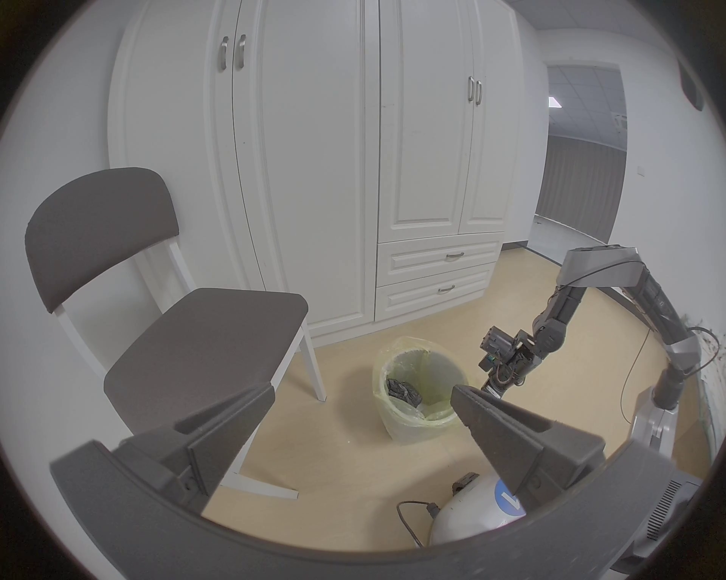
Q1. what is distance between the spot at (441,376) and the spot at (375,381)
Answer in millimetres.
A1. 198 mm

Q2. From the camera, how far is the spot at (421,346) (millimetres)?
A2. 543 mm

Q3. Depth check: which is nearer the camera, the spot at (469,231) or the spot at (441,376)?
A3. The spot at (441,376)

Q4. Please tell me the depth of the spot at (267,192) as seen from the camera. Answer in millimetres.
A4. 465 mm

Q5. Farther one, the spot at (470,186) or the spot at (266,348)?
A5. The spot at (470,186)

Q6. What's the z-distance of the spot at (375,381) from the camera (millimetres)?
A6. 465 mm

